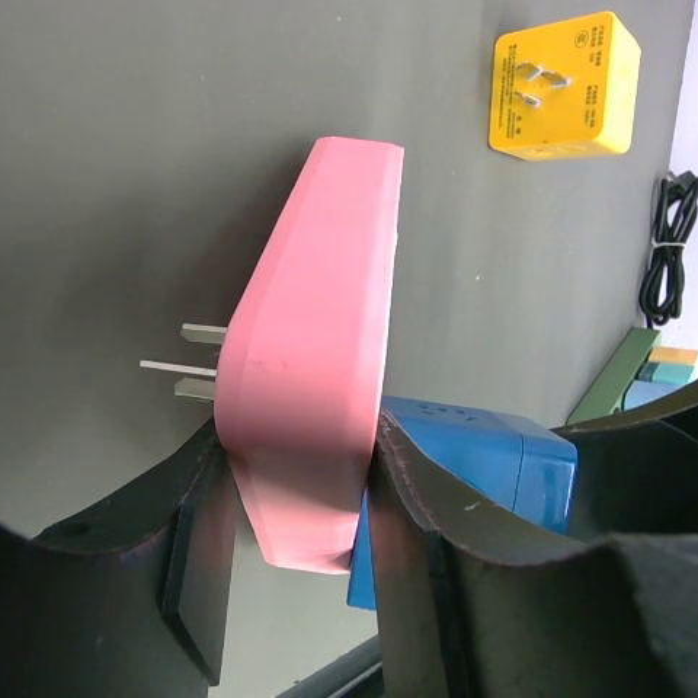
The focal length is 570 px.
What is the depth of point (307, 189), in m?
0.14
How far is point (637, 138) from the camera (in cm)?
55.1
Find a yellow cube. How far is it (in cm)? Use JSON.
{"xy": [566, 76], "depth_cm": 28.4}
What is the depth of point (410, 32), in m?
0.24
